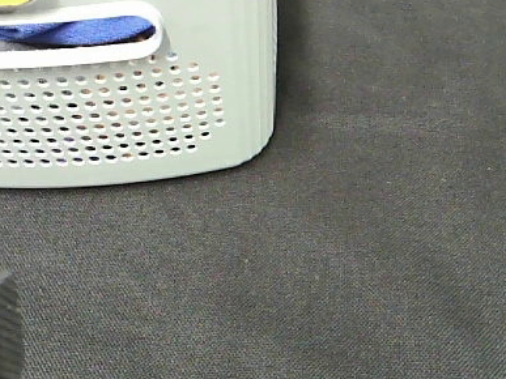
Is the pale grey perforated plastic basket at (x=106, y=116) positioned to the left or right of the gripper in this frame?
left
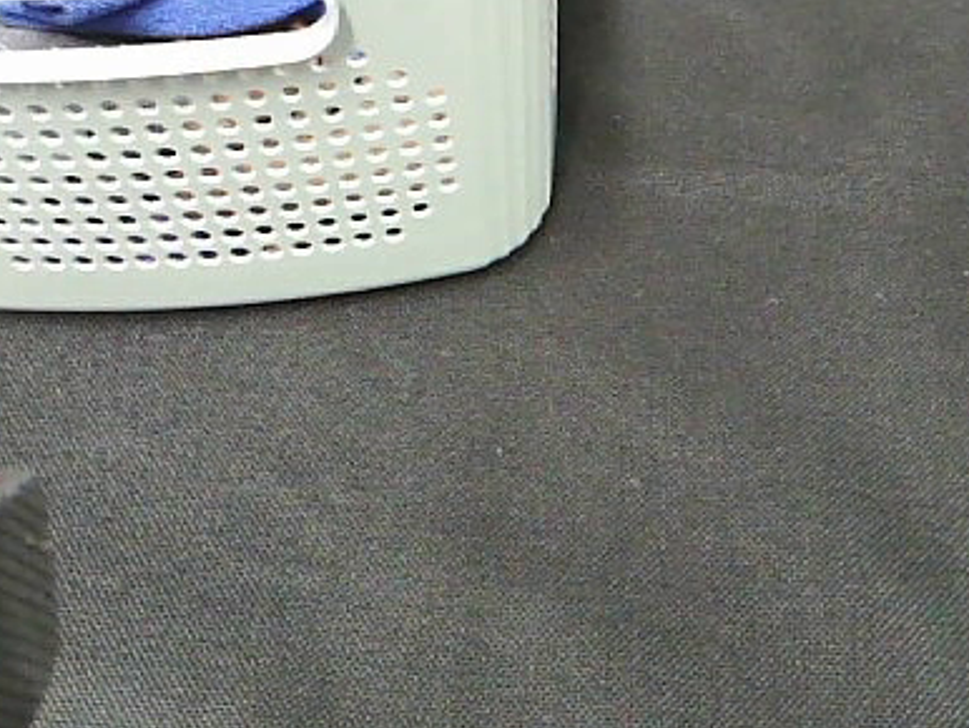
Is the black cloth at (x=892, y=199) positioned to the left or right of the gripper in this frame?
right
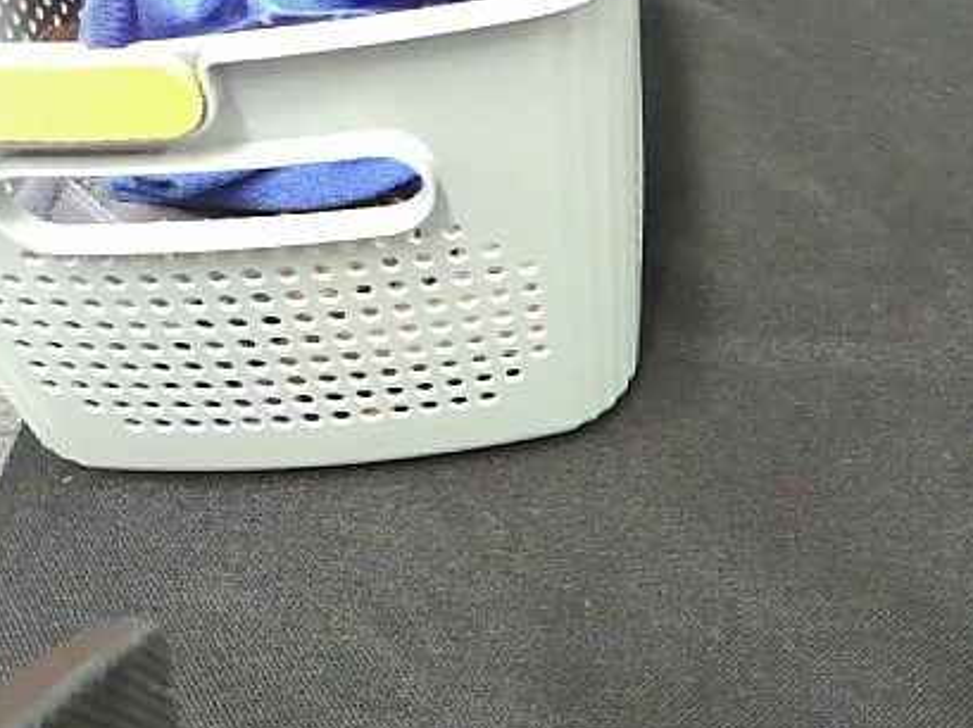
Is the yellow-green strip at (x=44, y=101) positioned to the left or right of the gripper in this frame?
left
